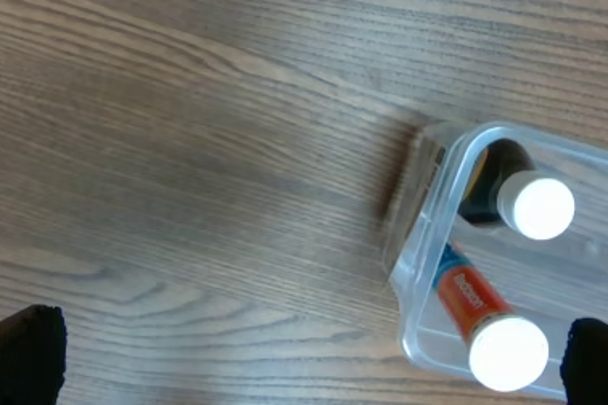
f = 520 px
**Which way should the white cap at pixel (509, 351) slide to reach the nearer side edge of the photo, right or left?**
Right.

**Reading the photo left to right like a line of English text, do you come to the bottle at pixel (515, 196) before or after the photo's centre?**
After.

